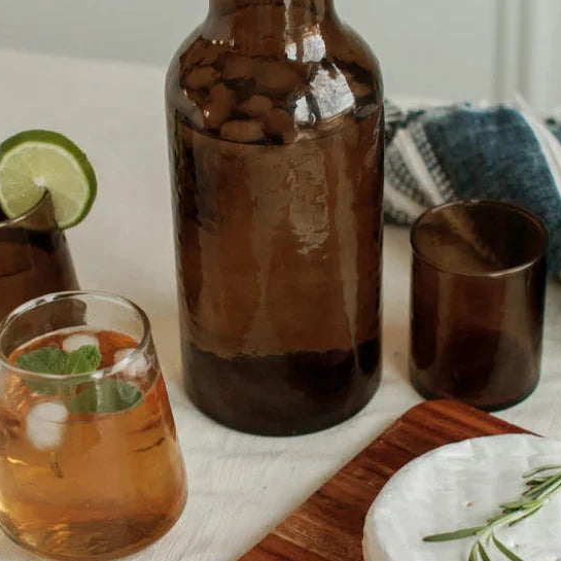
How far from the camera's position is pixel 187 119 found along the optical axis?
2.66 ft

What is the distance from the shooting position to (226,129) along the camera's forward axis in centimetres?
80

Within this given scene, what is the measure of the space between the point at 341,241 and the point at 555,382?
0.22 m

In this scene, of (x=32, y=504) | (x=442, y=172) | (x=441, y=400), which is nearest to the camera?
(x=32, y=504)

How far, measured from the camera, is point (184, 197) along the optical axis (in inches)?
33.3

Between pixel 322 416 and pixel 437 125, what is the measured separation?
32cm

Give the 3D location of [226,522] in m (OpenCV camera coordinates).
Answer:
(-0.03, 0.16, 0.83)

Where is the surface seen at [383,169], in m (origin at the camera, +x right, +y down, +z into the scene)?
(0.07, -0.07, 0.86)

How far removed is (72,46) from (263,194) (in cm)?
179

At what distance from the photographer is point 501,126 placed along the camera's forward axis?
3.52 feet

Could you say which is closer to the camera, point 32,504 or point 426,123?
point 32,504

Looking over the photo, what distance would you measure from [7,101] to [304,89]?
640 millimetres

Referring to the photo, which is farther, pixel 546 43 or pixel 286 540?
pixel 546 43

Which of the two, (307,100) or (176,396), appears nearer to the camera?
(307,100)

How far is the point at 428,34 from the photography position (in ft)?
7.68

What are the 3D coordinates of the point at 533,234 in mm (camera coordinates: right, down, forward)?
(183, -33, 926)

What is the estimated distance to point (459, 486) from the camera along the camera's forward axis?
767 millimetres

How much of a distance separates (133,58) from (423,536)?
1.89 meters

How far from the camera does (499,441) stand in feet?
2.63

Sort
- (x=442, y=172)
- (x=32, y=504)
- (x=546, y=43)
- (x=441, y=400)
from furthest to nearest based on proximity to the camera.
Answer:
(x=546, y=43) > (x=442, y=172) > (x=441, y=400) > (x=32, y=504)

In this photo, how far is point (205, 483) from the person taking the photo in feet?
2.86

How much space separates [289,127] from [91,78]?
0.64m

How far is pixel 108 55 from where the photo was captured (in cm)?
249
